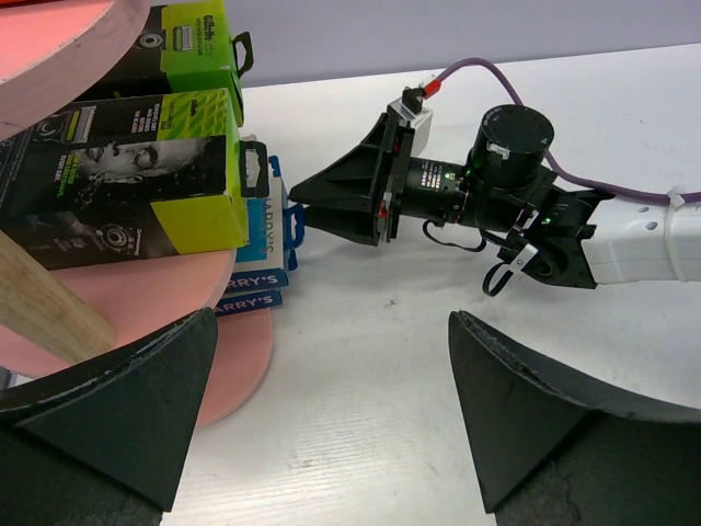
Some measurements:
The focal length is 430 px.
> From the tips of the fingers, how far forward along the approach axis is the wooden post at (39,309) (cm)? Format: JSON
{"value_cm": 2.5}
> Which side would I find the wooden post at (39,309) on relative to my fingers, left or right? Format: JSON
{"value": "left"}
